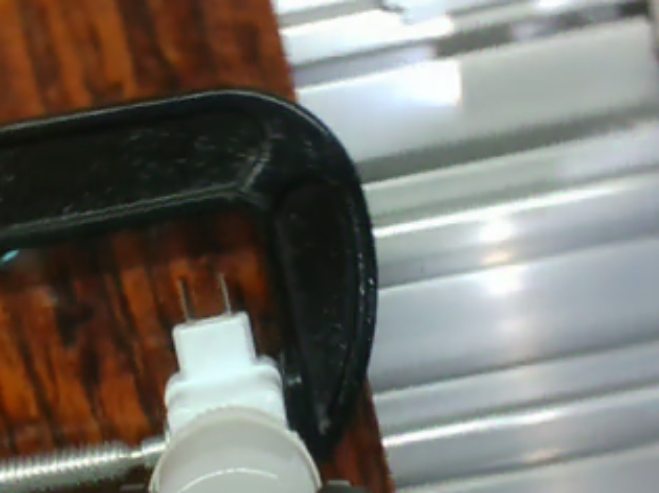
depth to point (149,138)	33.2 centimeters.
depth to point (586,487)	37.7 centimeters.
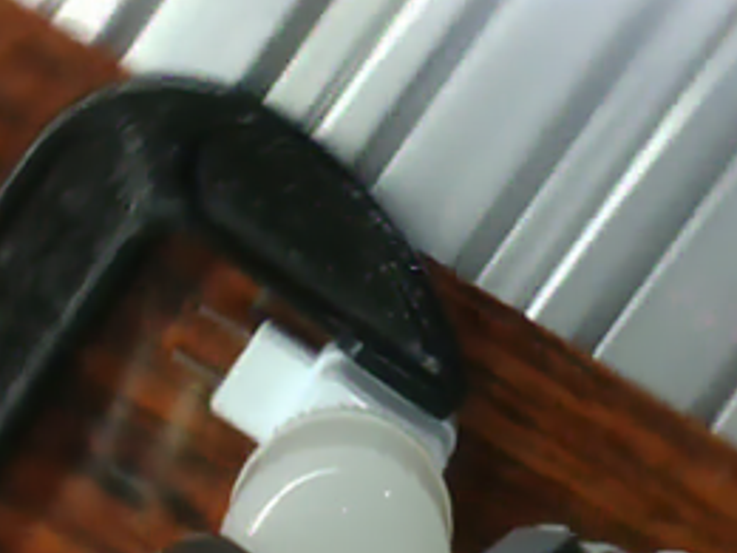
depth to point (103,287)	35.9 centimeters.
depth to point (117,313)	37.0 centimeters.
